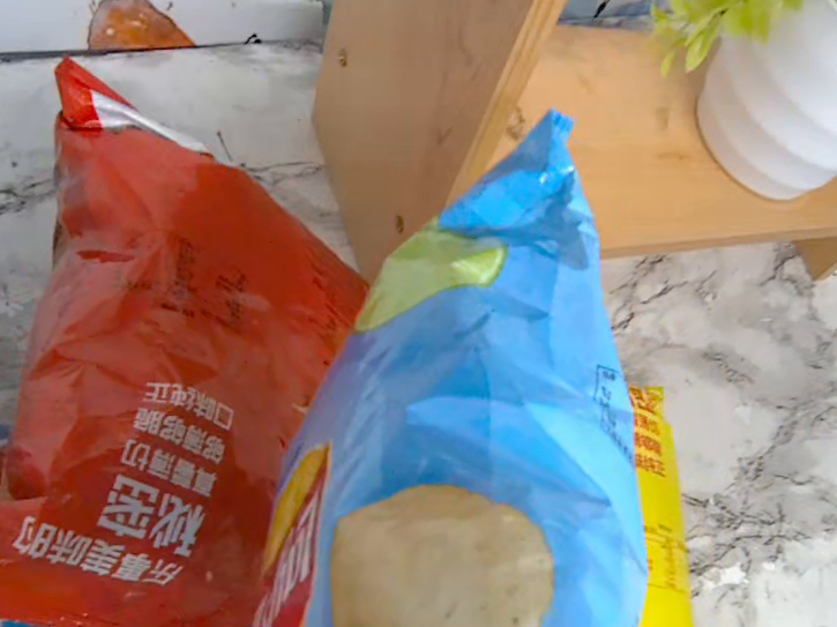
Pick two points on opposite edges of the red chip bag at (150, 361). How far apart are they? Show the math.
Physical span: about 17.0 cm
Opposite edges: (59, 626), (220, 162)
Apparent span = sqrt((220 - 59)^2 + (626 - 162)^2) = 491 px
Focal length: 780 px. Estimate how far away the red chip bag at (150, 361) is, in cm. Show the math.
Depth = focal length * physical span / apparent span = 780 * 17.0 / 491 = 27.0 cm
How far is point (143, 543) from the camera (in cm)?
24.3
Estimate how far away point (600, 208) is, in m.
0.424
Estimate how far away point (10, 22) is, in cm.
40.7
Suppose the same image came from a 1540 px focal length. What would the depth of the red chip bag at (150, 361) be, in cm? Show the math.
Depth = focal length * physical span / apparent span = 1540 * 17.0 / 491 = 53.3 cm
